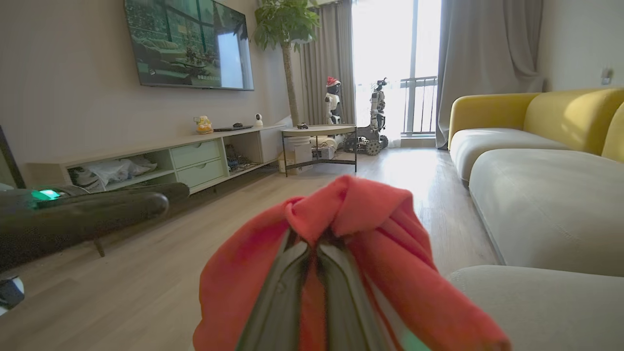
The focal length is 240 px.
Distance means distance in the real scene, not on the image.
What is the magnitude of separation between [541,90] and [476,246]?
8.165 feet

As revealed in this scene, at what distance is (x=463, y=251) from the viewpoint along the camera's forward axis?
1034 mm

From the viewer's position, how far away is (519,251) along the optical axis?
70.6 cm

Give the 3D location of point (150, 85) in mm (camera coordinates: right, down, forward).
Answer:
(-1149, -639, 1721)

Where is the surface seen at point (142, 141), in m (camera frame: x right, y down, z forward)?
(-1.203, -0.235, 1.722)

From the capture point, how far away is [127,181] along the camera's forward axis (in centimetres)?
137.0

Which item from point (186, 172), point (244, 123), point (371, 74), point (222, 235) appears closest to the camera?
point (222, 235)

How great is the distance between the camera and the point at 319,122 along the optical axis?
375.8cm

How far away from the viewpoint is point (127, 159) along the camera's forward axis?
144.3 centimetres

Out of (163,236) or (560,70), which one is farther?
(560,70)

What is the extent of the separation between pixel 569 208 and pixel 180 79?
2307mm

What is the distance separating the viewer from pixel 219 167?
1.887m

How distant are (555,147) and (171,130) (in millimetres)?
2565

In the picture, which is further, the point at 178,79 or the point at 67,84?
the point at 178,79

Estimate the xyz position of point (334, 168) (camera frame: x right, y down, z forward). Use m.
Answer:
(0.259, -0.063, 2.583)

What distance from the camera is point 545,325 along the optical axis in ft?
0.982

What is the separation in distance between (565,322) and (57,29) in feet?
7.469

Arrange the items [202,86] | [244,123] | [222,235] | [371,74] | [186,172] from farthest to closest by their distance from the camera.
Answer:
[371,74] > [244,123] > [202,86] > [186,172] > [222,235]

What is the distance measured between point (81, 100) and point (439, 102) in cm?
350.6

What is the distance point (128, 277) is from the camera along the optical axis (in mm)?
1027

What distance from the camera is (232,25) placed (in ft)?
7.886

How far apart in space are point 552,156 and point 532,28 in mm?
2522

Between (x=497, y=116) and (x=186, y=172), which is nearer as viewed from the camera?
(x=186, y=172)
